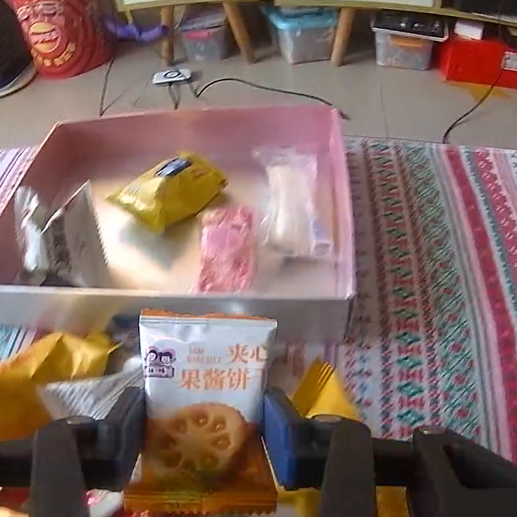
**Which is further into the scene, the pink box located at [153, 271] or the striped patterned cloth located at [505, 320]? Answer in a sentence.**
It would be the pink box.

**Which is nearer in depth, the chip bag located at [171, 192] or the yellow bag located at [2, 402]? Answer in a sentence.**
The yellow bag sits closer.

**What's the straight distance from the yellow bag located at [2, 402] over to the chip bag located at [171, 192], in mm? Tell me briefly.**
About 191 mm apart.

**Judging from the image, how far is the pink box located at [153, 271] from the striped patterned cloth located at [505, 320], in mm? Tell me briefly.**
roughly 245 mm

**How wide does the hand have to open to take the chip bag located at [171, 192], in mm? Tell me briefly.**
Close to 47 mm.

